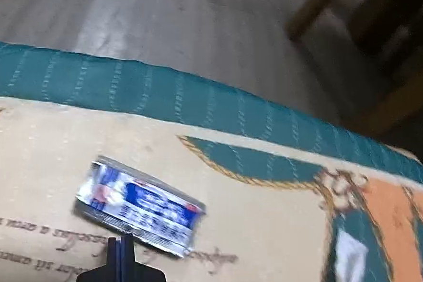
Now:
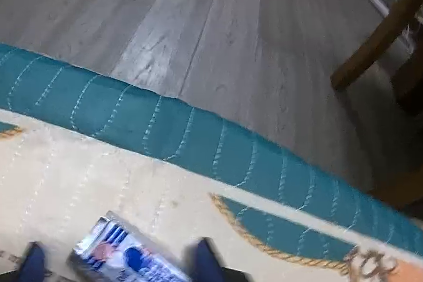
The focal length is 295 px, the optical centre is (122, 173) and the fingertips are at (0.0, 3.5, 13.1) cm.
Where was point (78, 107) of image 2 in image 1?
[48, 80]
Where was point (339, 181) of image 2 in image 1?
[296, 112]
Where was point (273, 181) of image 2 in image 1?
[233, 118]
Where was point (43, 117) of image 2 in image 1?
[18, 94]
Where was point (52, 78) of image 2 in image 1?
[21, 60]
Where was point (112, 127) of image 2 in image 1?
[81, 93]
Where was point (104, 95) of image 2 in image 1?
[69, 67]
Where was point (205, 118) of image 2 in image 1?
[162, 72]
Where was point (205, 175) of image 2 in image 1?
[170, 121]
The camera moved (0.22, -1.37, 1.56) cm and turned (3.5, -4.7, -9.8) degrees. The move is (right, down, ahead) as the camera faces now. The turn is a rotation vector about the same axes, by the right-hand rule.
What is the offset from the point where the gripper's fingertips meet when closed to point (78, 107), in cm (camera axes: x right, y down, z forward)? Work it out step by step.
In image 1: (48, 80)
Lens distortion: too large to triangulate
Estimated depth: about 14.5 cm
Right of the camera = (x - centre x) * depth / focal length = (78 - 122) * 14.5 / 295 = -2.2 cm
Down from the camera = (y - centre y) * depth / focal length = (107 - 173) * 14.5 / 295 = -3.2 cm
From the fingertips = (right, down, depth) - fingertips = (-2.2, -3.2, 14.5) - (0.0, 3.5, 13.1) = (-2.2, -6.7, 1.4) cm
Between the fingers? no
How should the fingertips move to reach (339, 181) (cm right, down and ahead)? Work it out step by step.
In image 1: (296, 112)
Lens distortion: too large to triangulate
Estimated depth: about 13.9 cm
Right of the camera: about 12.7 cm
Down from the camera: about 0.5 cm
From the fingertips = (right, down, depth) - fingertips = (12.7, 0.5, 13.9) - (0.0, 3.5, 13.1) = (12.7, -3.0, 0.8) cm
Between the fingers? no
